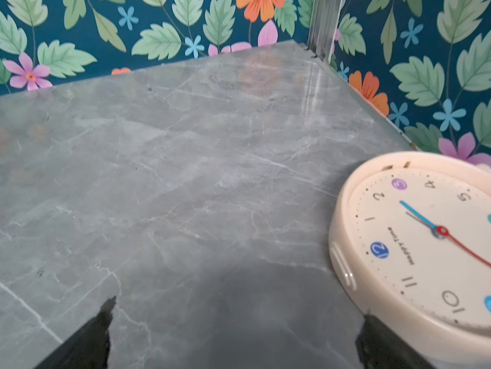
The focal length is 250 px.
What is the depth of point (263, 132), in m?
0.282
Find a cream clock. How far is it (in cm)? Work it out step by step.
Pixel: (447, 255)
Edges: (452, 159), (452, 362)
Size in pixels = 362 - 159 = 203 px
Real size ~ 13.2 cm
Distance = focal length * real size / size in pixels = 250 * 13.2 / 203 = 16.3 cm
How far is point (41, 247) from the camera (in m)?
0.204
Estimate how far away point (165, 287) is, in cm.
17.8
